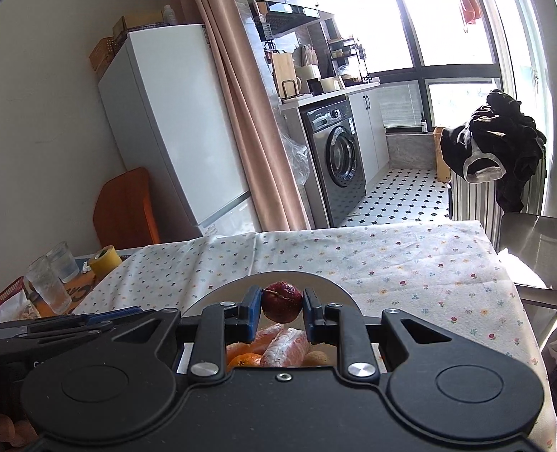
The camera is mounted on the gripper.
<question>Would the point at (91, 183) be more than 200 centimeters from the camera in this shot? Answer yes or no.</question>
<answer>No</answer>
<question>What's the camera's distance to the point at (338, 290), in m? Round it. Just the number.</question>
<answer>0.25</answer>
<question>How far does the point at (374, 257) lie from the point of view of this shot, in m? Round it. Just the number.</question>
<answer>0.34</answer>
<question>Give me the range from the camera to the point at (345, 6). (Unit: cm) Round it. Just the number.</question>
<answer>195</answer>
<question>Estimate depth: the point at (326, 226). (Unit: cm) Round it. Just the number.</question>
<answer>178</answer>
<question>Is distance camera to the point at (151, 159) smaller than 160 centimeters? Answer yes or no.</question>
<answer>Yes</answer>
